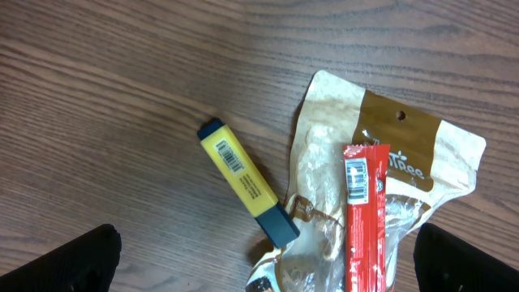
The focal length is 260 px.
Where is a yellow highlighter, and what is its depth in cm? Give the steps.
Location: (220, 144)
Opposite edges: (206, 124), (290, 241)
Apparent size = √((290 - 206)² + (241 - 124)²) = 144 px
Actual size ≈ 11.6 cm
Depth = focal length · actual size / apparent size = 260 · 11.6 / 144 = 20.9 cm
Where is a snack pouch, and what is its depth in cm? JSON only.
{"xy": [349, 116], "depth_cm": 20.3}
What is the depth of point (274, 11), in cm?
20.1
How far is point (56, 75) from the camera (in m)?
0.206
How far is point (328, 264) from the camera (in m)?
0.206
